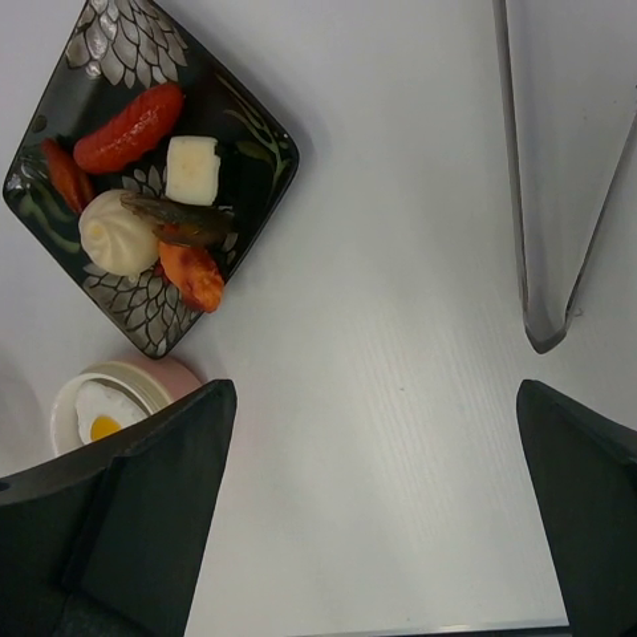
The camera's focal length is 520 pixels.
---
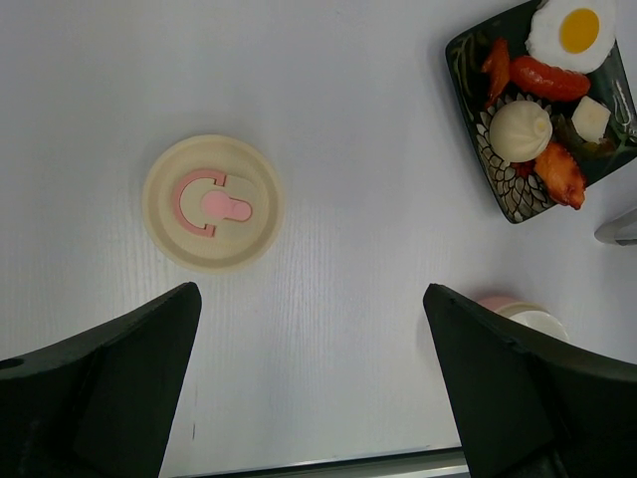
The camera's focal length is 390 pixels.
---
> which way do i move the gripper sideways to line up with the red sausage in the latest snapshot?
right
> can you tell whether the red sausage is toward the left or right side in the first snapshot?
left
